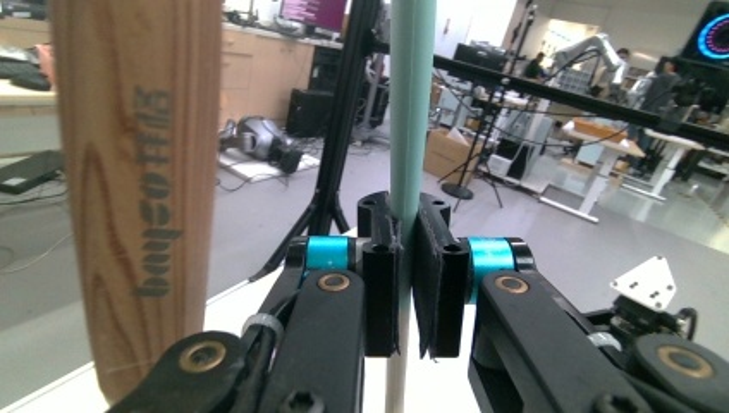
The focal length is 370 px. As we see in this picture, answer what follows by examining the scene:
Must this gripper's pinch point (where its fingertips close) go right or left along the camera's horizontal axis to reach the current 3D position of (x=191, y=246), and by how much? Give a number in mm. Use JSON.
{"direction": "left", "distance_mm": 43}

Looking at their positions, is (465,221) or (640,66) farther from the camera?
(640,66)

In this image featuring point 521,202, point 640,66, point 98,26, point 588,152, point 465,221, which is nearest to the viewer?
point 98,26

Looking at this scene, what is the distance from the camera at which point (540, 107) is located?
357.5 cm

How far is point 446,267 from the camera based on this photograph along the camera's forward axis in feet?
0.256

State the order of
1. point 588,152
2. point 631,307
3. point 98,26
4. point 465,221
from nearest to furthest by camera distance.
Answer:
point 98,26 < point 631,307 < point 465,221 < point 588,152

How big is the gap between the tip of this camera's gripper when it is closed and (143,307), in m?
0.068

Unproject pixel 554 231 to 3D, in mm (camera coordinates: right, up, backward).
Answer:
(1455, -196, -2852)

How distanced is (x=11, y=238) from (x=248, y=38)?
2.094 m

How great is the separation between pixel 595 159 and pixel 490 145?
1.896 m

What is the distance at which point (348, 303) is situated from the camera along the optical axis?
65 millimetres

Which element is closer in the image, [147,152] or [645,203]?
[147,152]

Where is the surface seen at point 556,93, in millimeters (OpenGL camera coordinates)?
(571, 334, -1107)

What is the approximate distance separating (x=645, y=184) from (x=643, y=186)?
0.064m

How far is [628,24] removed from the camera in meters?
3.930

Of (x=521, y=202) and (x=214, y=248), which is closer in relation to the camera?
(x=214, y=248)

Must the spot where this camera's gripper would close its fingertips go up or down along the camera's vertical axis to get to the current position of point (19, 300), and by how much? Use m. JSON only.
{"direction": "down", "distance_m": 0.299}

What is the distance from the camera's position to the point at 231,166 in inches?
96.96

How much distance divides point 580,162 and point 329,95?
3.494 meters

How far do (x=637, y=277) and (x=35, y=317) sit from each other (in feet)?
5.108

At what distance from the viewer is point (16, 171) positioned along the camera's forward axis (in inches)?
70.93

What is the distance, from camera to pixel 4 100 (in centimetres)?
104.2

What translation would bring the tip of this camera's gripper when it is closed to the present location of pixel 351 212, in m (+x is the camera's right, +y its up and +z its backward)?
(-0.094, -0.034, -2.270)

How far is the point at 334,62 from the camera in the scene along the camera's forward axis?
3676mm

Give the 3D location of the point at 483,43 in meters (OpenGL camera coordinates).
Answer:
(1.266, 1.722, -3.950)

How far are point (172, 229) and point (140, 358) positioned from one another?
3.1 cm

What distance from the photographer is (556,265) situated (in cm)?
232.5
